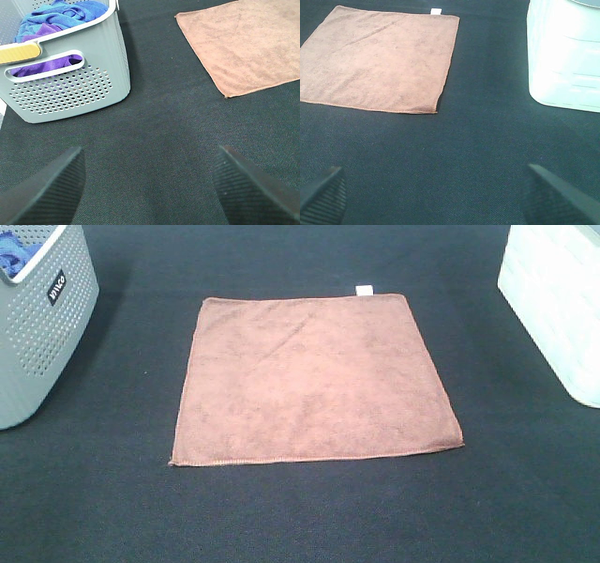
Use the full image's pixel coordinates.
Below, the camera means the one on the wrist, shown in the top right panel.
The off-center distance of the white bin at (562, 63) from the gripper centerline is 7.7 inches right.
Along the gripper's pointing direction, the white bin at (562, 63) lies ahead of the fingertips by 11.2 inches.
